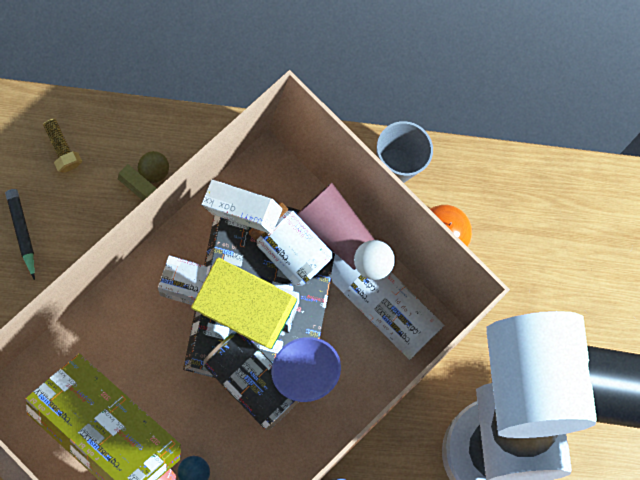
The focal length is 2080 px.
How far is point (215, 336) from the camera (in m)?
2.684
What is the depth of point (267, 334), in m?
2.599
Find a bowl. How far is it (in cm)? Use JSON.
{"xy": [306, 369], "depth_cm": 263.2}
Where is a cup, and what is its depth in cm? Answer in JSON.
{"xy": [405, 149], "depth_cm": 289.3}
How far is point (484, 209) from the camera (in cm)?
290.1
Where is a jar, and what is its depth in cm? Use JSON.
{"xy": [293, 247], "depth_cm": 267.4}
